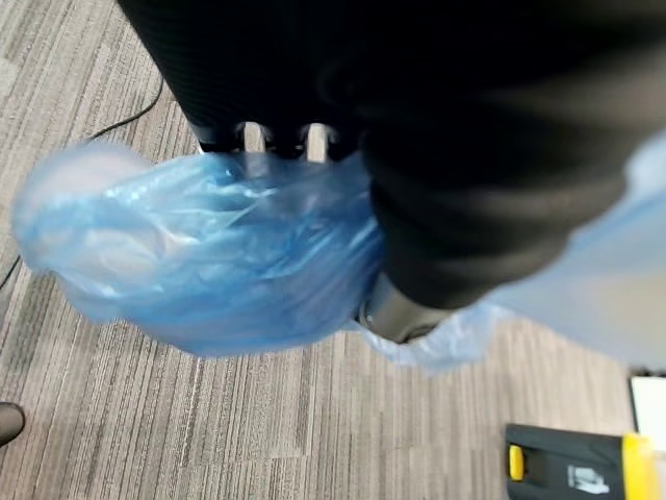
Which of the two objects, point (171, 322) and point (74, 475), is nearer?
point (171, 322)

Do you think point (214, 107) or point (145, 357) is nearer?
point (214, 107)

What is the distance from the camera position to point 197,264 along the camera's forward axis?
0.097 meters

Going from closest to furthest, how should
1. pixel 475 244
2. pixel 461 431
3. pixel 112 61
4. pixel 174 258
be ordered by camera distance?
pixel 475 244 → pixel 174 258 → pixel 112 61 → pixel 461 431

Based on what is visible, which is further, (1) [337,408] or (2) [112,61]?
(1) [337,408]

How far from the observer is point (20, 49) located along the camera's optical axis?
1.672ft

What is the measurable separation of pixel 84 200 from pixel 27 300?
535mm

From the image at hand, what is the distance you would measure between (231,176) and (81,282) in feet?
0.191

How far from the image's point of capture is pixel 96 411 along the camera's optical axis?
0.506 meters

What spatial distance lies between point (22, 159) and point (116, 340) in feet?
1.008

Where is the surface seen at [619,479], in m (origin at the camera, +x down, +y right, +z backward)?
(0.717, 0.955, -1.097)

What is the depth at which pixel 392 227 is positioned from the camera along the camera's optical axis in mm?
71

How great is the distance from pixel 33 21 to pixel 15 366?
554 mm

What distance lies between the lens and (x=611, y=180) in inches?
2.09

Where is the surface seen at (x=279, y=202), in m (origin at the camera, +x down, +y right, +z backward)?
(-0.021, -0.019, -0.102)

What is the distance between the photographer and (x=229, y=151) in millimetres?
107

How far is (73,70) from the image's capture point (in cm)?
55.2

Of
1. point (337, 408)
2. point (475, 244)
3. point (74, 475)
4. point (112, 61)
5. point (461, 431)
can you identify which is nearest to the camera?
point (475, 244)

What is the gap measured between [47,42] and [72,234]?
695mm

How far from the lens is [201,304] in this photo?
0.337 ft

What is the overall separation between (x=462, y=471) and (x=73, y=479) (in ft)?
3.510

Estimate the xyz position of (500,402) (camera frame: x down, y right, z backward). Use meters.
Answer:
(0.535, 0.644, -1.310)

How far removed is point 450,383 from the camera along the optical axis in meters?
1.108
